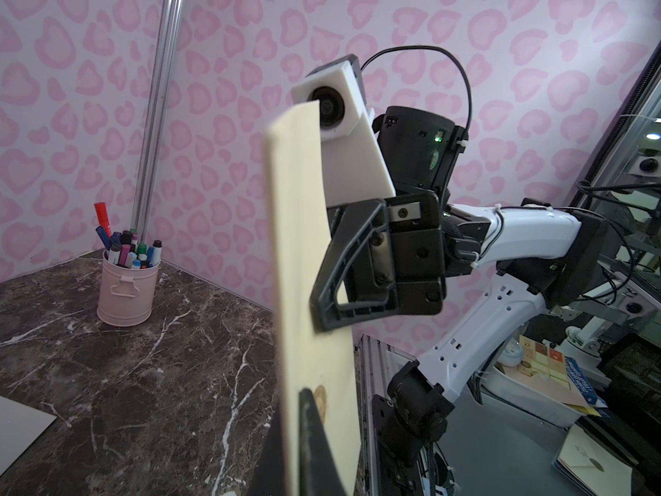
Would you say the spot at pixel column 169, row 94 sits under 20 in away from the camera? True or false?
False.
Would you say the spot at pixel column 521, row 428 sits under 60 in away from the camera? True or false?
True.
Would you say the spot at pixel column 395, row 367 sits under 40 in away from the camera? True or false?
True.
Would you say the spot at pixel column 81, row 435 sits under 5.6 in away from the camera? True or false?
False.
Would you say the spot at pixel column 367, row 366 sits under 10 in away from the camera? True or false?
False.
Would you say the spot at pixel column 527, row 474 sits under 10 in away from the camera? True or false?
False.
